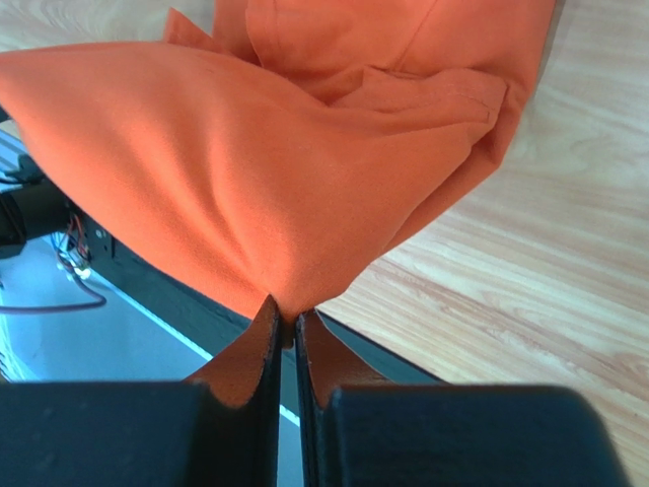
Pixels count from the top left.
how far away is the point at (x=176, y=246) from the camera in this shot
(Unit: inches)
It's 6.3 inches away.
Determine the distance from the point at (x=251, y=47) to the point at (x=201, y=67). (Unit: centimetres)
approx 9.7 centimetres
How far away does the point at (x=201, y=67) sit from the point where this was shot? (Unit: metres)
That's 0.210 metres.
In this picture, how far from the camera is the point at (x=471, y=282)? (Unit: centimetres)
The camera is 28.3 centimetres from the point at (x=471, y=282).
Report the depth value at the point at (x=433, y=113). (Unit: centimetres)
It's about 23.9 centimetres away.
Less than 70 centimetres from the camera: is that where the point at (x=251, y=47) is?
Yes
